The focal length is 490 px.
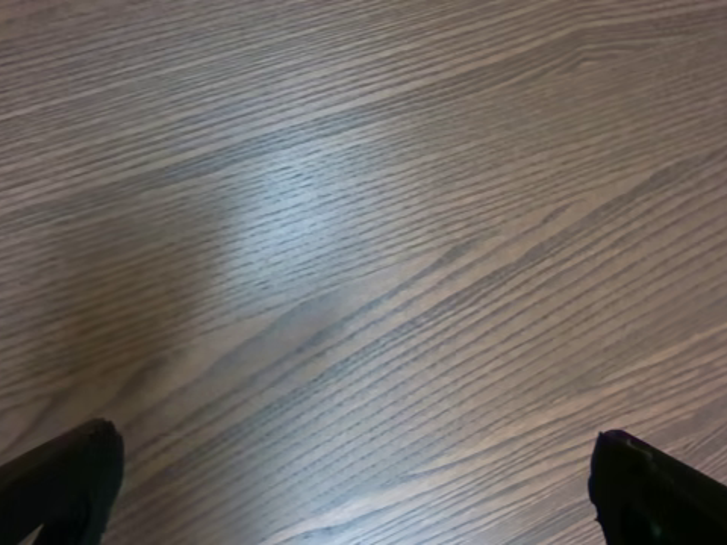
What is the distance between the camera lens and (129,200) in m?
0.250

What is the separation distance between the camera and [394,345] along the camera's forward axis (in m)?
0.290

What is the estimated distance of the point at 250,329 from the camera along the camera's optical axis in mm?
268

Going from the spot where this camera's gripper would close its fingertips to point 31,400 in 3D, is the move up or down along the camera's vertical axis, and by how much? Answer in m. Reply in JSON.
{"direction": "down", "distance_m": 0.030}

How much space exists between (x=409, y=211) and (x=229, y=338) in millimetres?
124

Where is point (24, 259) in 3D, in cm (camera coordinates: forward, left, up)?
(23.9, 16.6, 0.6)

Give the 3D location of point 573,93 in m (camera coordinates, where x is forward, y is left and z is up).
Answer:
(0.312, -0.133, 0.114)

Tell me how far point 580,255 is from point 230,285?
0.722 feet

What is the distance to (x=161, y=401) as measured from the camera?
0.258 m

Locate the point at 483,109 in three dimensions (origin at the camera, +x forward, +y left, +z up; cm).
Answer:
(29.7, -7.3, 9.8)

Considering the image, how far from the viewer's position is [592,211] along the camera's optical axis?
1.049 ft

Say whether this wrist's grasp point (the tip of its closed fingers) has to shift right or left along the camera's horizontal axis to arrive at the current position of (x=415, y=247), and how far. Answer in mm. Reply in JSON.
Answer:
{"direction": "right", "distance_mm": 32}

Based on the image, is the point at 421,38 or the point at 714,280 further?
the point at 714,280

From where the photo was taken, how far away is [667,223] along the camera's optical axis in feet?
1.100

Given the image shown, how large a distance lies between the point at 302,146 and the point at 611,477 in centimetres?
22.5

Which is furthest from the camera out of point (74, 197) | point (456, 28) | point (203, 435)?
point (456, 28)

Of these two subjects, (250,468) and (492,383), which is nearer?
(250,468)

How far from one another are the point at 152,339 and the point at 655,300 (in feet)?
1.053

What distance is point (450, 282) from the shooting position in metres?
0.297

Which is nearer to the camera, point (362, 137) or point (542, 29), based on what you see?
point (362, 137)

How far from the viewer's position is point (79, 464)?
8.1 centimetres

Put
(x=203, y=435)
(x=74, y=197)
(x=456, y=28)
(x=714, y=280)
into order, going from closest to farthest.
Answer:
1. (x=74, y=197)
2. (x=203, y=435)
3. (x=456, y=28)
4. (x=714, y=280)

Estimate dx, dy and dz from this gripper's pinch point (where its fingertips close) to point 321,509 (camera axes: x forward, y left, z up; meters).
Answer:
(0.188, 0.023, -0.103)

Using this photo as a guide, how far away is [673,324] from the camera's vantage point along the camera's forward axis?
341 mm

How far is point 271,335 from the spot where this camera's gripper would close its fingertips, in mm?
183

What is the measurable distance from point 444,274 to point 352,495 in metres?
0.141

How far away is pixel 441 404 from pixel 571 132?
0.191 meters
